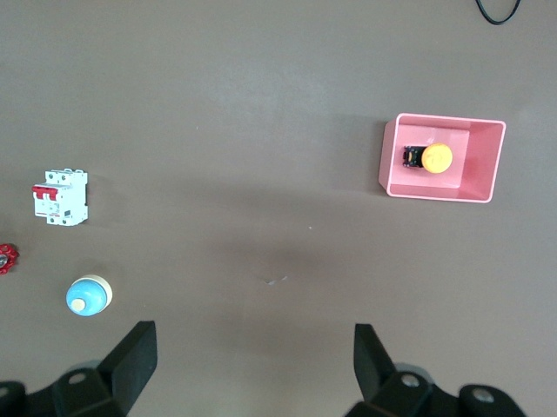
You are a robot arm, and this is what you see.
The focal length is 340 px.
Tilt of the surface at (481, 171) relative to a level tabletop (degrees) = 85°
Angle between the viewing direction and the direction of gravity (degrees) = 11°
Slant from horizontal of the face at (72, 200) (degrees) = 90°
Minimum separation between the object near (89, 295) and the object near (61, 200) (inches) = 3.6 inches
